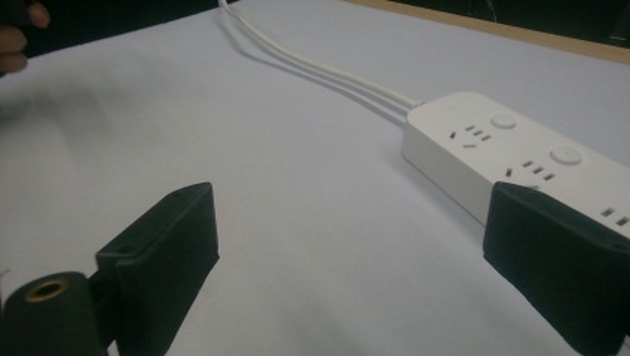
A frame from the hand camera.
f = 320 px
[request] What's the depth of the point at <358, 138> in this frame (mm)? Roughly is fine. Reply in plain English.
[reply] The camera's distance to the point at <358, 138> comes out to 259 mm.
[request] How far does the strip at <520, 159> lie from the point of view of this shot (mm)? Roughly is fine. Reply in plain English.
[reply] Relative to the camera, the strip at <520, 159> sits at a depth of 181 mm.
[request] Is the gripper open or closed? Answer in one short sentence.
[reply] The gripper is open, with its two jaws wide apart.
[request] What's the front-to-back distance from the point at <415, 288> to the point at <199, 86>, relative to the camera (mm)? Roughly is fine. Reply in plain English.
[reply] Relative to the camera, the point at <199, 86> is deeper than the point at <415, 288> by 185 mm.
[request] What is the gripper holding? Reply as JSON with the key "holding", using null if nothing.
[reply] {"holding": null}
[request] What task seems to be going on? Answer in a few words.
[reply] Probably reaching for the power strip
